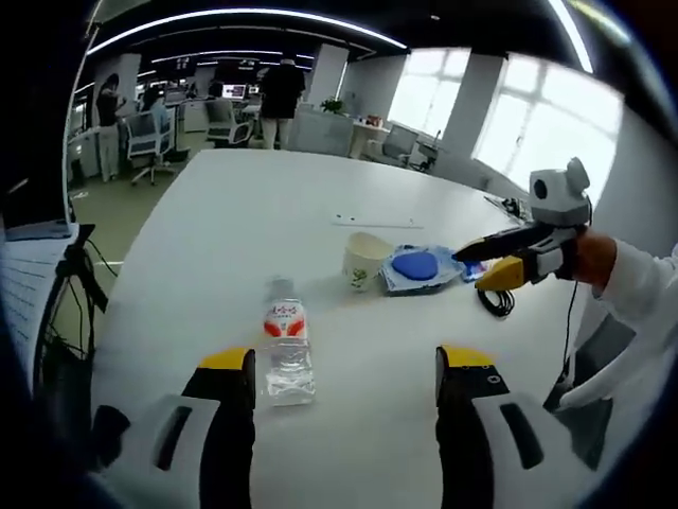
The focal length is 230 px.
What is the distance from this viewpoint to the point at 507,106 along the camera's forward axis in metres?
1.758

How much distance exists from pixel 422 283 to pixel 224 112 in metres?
2.770

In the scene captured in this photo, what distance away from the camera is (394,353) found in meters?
0.292

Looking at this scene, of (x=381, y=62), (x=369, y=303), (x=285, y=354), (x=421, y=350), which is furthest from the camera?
(x=381, y=62)

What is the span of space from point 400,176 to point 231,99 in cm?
289.6

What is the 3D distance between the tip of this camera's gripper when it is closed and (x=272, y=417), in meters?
0.163

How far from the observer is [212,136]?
6.904 feet

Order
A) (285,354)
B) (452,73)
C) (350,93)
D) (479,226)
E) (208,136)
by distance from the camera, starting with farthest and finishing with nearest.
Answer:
(350,93), (452,73), (208,136), (479,226), (285,354)

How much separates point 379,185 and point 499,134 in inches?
96.27

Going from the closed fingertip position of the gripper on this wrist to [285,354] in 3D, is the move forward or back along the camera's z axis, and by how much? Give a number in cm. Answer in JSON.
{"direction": "forward", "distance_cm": 8.0}

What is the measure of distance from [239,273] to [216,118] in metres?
2.680

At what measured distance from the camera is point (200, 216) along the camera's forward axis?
416 mm

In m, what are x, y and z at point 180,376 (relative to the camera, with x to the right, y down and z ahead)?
(-0.196, 0.148, 0.179)

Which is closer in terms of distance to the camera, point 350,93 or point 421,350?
point 421,350

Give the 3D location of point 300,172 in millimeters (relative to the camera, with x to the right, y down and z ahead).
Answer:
(-160, -281, 739)

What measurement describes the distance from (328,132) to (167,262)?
4.933 feet

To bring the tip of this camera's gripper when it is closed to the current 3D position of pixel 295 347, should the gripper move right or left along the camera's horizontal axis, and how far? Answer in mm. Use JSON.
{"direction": "left", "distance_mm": 50}

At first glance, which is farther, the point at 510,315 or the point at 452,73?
the point at 452,73

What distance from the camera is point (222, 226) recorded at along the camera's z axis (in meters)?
0.411

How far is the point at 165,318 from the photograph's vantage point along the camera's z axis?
0.226m

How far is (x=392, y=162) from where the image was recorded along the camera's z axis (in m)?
2.841

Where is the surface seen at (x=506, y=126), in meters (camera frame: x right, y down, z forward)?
(1.964, -1.531, 1.865)

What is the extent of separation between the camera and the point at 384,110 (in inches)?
162.24

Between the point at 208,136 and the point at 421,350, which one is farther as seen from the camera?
the point at 208,136

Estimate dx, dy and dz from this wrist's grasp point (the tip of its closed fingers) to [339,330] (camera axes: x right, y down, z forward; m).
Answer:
(-0.006, 0.060, 0.179)

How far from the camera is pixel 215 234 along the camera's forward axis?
0.385m

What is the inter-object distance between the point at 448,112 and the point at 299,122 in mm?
2607
